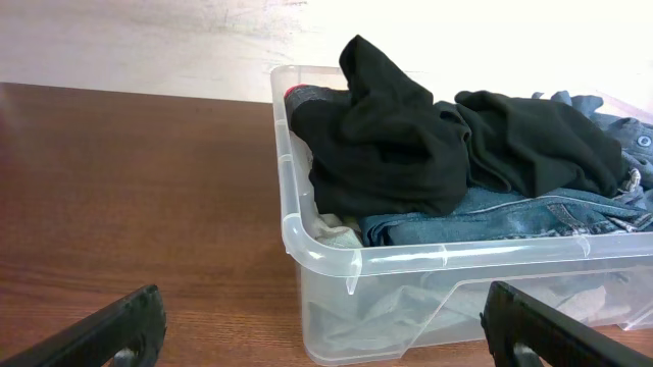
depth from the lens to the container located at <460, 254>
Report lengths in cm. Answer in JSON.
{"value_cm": 15.8}
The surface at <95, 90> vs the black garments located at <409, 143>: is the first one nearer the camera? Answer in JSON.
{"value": false}
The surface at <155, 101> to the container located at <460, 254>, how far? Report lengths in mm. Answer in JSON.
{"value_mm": 572}
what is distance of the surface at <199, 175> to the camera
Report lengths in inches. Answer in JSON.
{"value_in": 16.1}
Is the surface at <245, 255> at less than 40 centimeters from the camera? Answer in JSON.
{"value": true}
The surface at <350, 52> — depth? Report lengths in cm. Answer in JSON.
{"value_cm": 30.5}
